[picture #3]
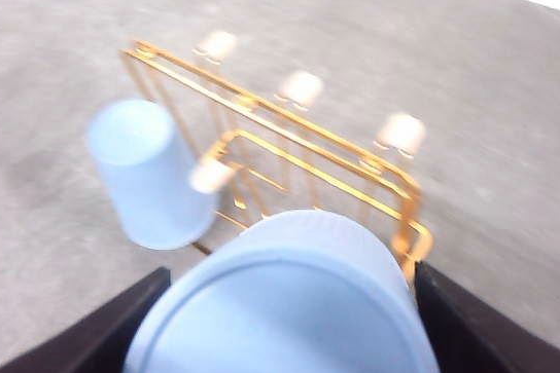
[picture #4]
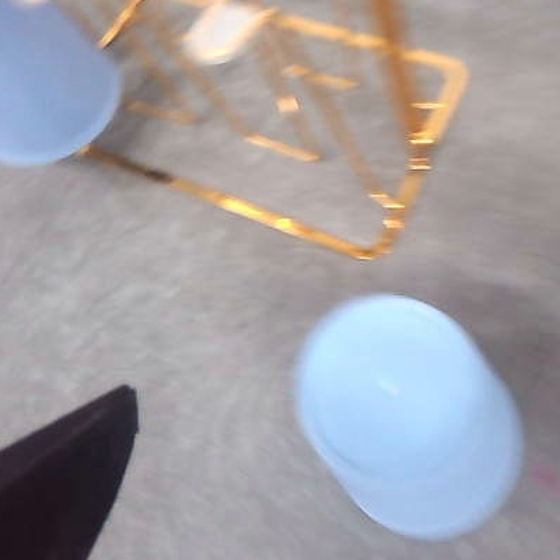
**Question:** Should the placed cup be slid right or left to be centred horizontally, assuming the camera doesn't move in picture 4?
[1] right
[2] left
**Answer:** 2

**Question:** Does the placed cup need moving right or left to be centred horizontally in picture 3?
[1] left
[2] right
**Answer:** 2

